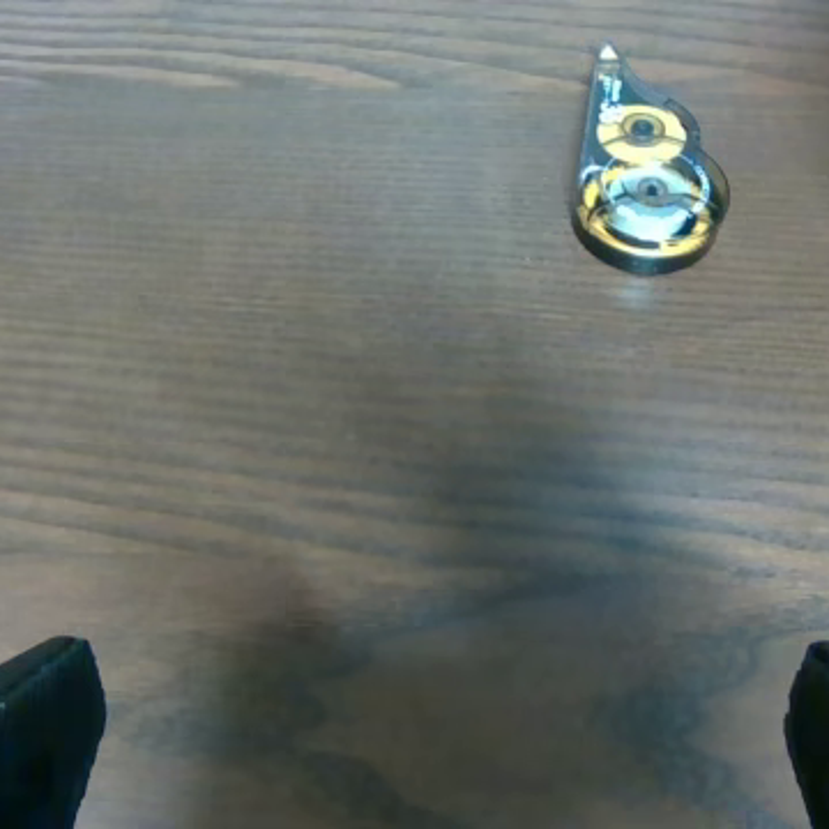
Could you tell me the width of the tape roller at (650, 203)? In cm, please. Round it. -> 5 centimetres
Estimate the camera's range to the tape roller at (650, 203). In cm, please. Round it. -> 23 centimetres
